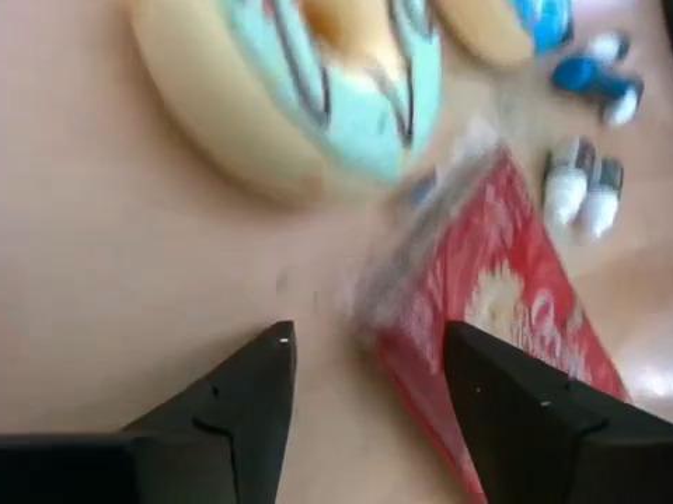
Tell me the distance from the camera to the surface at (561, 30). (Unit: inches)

7.7 in

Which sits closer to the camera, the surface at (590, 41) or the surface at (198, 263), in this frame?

the surface at (198, 263)

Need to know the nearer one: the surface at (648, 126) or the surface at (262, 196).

the surface at (262, 196)

